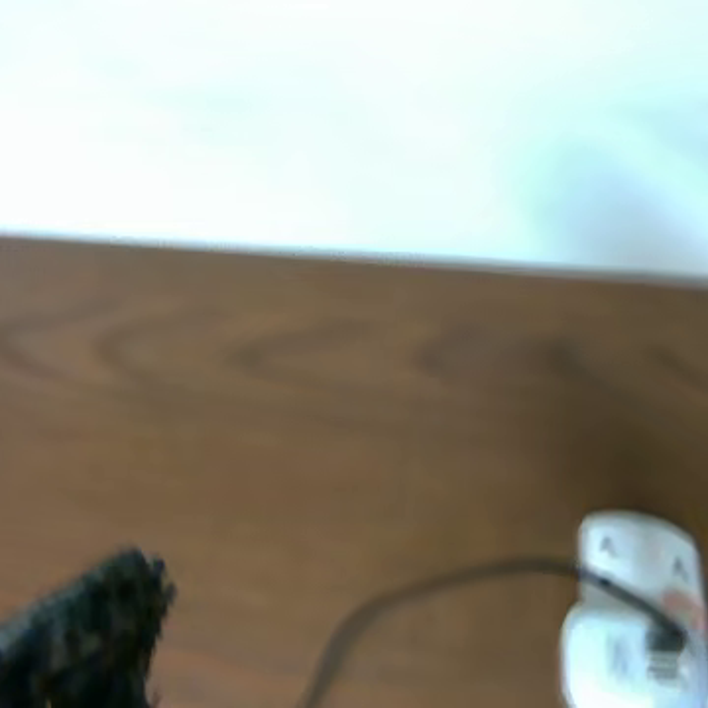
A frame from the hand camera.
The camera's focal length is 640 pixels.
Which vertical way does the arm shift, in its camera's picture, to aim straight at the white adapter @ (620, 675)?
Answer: down
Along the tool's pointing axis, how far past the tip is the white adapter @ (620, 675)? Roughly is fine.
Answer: 5 in
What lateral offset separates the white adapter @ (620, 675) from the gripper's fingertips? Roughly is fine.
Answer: right 3 in
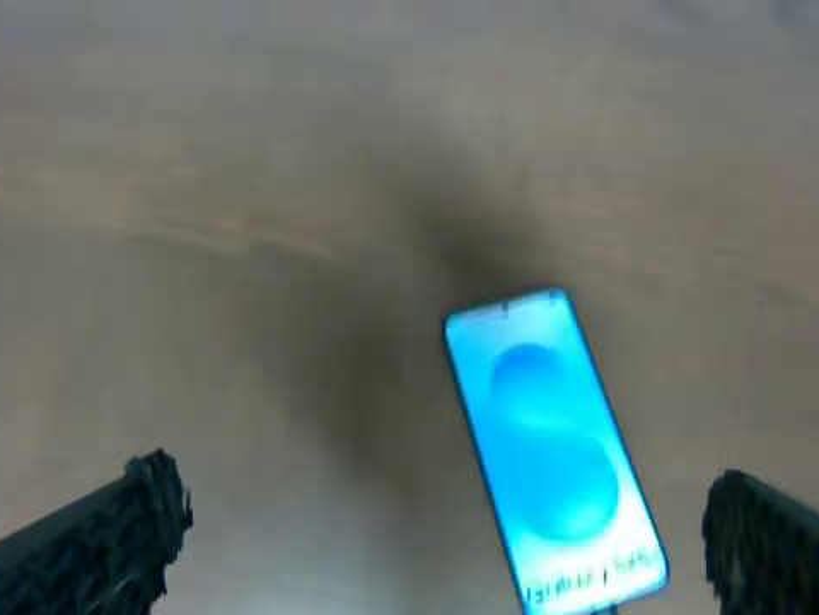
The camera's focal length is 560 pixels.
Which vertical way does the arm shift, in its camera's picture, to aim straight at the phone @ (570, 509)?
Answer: down
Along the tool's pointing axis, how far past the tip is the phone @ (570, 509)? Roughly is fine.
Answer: 5 in
